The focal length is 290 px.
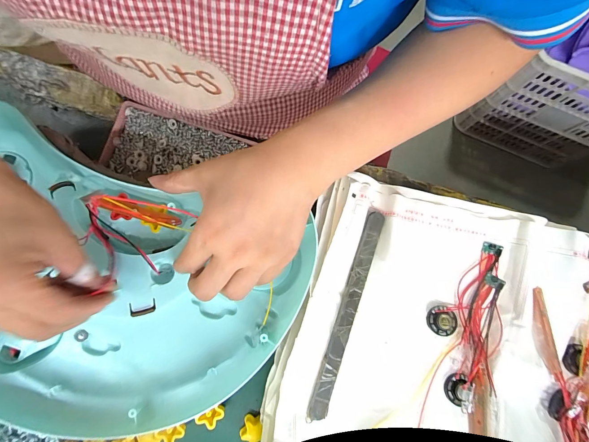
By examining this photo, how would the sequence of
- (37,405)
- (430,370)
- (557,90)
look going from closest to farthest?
(37,405)
(430,370)
(557,90)

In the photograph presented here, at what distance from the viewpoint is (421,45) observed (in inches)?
7.69

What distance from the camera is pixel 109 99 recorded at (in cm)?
32.8

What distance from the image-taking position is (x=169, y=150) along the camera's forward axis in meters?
0.314

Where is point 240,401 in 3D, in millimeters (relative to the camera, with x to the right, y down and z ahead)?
(-52, 177, 285)

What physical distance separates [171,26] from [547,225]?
354mm

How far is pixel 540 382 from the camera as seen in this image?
26.5 centimetres

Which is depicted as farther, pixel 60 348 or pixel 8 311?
pixel 60 348

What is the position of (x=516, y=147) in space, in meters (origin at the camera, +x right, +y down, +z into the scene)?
(0.784, -0.260, 1.032)

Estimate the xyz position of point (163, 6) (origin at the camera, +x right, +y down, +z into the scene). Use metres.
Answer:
(-0.065, -0.106, 0.144)

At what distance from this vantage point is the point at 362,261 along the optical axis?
29.3 cm

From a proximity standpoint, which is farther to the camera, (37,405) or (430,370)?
(430,370)

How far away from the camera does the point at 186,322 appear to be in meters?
0.256

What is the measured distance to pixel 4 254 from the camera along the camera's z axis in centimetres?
16.4

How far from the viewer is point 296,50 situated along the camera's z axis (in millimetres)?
163

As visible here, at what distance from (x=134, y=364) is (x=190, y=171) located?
0.562 feet

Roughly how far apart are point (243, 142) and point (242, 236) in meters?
0.150

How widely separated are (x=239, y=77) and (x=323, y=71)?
0.054 m

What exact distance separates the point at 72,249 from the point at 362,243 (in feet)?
0.796

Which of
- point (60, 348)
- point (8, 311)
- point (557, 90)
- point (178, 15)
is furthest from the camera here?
point (557, 90)

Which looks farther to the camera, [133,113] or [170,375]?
[133,113]

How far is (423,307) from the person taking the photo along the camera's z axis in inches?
11.35

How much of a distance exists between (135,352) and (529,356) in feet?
1.157
